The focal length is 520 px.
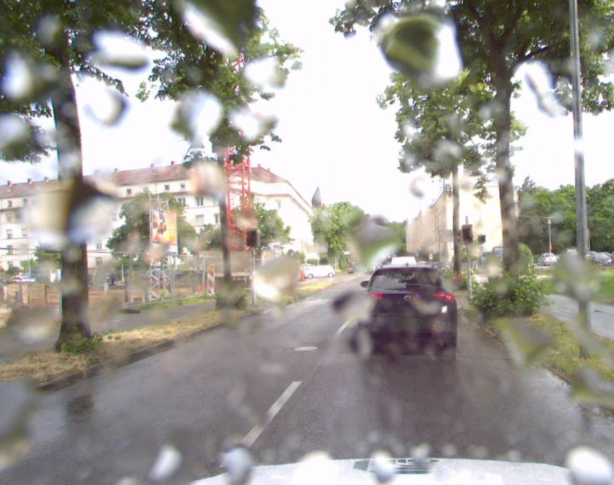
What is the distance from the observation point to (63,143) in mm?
9929

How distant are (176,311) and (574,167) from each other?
14628 millimetres

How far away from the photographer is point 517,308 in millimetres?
11996

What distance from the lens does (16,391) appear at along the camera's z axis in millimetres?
7291

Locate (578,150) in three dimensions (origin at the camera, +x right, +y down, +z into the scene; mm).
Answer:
(4115, -1378, 7360)

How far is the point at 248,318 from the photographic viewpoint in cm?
1733

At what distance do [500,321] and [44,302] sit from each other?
63777mm

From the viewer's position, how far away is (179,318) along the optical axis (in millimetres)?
15492

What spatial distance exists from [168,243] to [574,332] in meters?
22.1

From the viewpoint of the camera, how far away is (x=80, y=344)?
370 inches

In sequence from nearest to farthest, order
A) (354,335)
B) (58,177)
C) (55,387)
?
(55,387)
(354,335)
(58,177)

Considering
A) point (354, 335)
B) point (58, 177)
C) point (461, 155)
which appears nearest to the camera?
point (354, 335)

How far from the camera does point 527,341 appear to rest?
350 inches

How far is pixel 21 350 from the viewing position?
34.6 feet

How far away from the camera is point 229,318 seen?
52.4ft

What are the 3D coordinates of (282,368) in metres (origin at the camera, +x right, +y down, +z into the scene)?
(-0.30, 1.87, 7.89)

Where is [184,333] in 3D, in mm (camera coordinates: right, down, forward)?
(-2714, 2105, 12634)

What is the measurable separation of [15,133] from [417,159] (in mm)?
19317

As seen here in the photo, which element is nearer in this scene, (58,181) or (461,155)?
(58,181)

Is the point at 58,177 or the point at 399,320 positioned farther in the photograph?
the point at 58,177

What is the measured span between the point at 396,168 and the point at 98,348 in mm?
20050

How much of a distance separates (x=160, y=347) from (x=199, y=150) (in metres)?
7.37

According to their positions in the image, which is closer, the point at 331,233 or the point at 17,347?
the point at 17,347
